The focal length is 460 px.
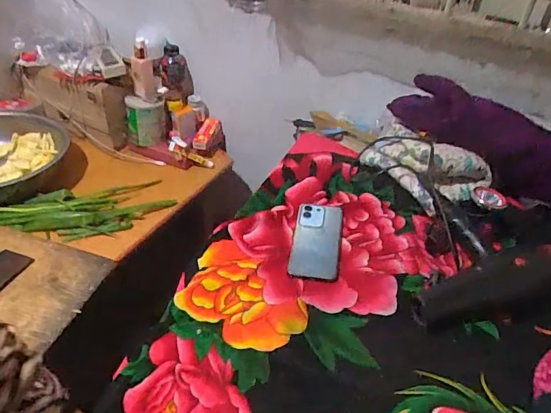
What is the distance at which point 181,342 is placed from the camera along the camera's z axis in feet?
1.999

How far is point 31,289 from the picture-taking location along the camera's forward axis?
83.2 cm

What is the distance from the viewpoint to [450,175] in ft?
2.634

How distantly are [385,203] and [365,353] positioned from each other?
1.001ft

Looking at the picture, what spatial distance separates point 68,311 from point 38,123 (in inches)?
25.58

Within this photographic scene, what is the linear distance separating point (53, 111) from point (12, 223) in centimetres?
41.8

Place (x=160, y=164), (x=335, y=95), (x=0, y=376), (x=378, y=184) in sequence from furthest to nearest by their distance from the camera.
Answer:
(x=160, y=164) → (x=335, y=95) → (x=378, y=184) → (x=0, y=376)

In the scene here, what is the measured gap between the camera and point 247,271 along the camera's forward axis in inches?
28.22

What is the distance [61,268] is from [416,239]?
66.0 cm

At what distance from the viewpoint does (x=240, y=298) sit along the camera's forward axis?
674 millimetres

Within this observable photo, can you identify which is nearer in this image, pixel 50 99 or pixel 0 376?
pixel 0 376

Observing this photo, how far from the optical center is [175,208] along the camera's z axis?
3.670 ft

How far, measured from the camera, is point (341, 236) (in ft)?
2.513

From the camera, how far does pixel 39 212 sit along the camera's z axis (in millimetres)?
1023

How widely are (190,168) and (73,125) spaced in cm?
36.1

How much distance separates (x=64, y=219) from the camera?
102.3 centimetres

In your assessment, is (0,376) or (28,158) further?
(28,158)

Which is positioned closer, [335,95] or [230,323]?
[230,323]

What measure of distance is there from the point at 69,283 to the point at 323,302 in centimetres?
48.5

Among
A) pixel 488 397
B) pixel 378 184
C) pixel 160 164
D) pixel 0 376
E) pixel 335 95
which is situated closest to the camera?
pixel 0 376

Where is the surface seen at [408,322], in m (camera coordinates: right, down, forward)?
(0.183, 0.159, 0.628)

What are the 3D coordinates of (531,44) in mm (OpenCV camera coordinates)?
(524, -331, 935)

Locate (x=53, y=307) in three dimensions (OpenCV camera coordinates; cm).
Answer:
(-39.4, 18.0, 81.2)
